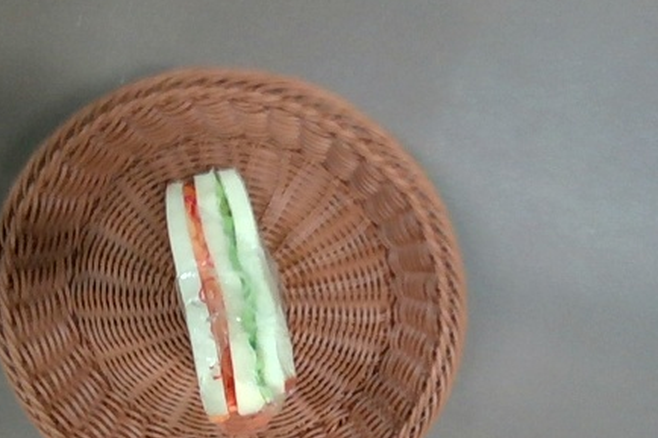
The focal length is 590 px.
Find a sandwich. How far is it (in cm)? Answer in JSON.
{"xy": [226, 276], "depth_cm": 31.9}
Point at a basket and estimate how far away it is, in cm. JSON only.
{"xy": [358, 234], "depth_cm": 38.1}
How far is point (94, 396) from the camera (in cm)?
41.1
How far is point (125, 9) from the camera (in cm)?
36.0
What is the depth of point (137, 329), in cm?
40.4
